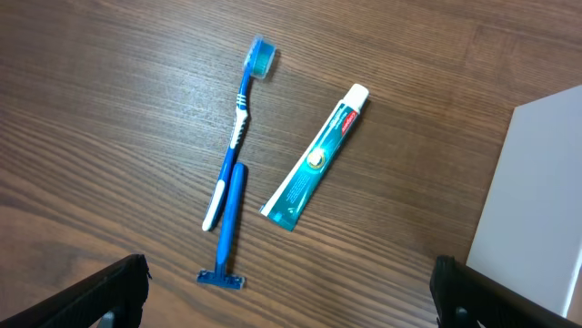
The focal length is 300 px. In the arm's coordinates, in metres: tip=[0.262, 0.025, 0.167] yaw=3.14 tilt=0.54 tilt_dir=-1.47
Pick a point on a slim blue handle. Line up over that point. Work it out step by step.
Slim blue handle: pixel (239, 171)
Where the gripper would land: (301, 217)
Gap right in the picture ≈ -0.056 m
Gap up in the picture ≈ 0.040 m
Picture right, in the arm's axes = (cos(yaw), sin(yaw)) = (cos(3.14), sin(3.14)) = (-1.000, 0.002)
Picture up, in the arm's axes = (-sin(yaw), cos(yaw)) = (-0.002, -1.000)
Move = gap right × picture right + gap up × picture up = -0.056 × (-1.000, 0.002) + 0.040 × (-0.002, -1.000) = (0.056, -0.040) m
Target = tip + move = (0.262, 0.025) + (0.056, -0.040) = (0.318, -0.015) m
Length of the move = √(0.056² + (-0.040)²) = 0.069 m
Already lined up (within 0.02 m)? 0.069 ≥ 0.02, so no
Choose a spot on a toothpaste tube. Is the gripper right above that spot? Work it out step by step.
Toothpaste tube: pixel (285, 204)
Where the gripper would land: (301, 217)
Gap right in the picture ≈ -0.014 m
Gap up in the picture ≈ 0.011 m
Picture right, in the arm's axes = (cos(yaw), sin(yaw)) = (cos(3.14), sin(3.14)) = (-1.000, 0.002)
Picture up, in the arm's axes = (-sin(yaw), cos(yaw)) = (-0.002, -1.000)
Move = gap right × picture right + gap up × picture up = -0.014 × (-1.000, 0.002) + 0.011 × (-0.002, -1.000) = (0.014, -0.011) m
Target = tip + move = (0.262, 0.025) + (0.014, -0.011) = (0.276, 0.014) m
Length of the move = √(0.014² + (-0.011)²) = 0.018 m
Lined up (within 0.02 m)? 0.018 < 0.02, so yes
